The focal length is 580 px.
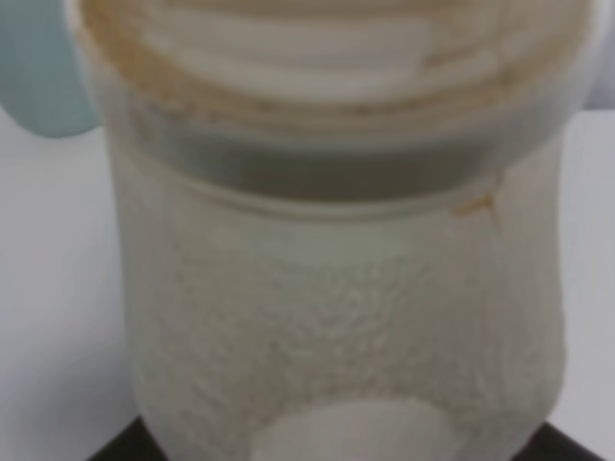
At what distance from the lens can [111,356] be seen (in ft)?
0.824

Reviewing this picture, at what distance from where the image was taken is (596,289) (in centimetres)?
25.7

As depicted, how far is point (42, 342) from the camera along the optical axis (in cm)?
25.9

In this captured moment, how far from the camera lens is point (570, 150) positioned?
0.303 metres

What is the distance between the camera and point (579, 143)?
305mm

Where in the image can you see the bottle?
(336, 241)

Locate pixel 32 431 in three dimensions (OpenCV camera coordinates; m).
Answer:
(-0.109, 0.079, 0.233)

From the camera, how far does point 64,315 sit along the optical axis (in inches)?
10.48

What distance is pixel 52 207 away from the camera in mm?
304

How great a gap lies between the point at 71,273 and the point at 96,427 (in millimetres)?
80

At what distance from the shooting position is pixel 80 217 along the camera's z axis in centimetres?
30.0

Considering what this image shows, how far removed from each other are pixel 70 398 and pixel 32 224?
102 mm

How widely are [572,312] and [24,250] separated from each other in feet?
0.845

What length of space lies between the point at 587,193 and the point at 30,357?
0.270 m

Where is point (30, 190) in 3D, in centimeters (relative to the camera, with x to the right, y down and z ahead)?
(-14.7, -2.3, 31.2)

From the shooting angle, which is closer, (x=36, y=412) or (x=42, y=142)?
(x=36, y=412)
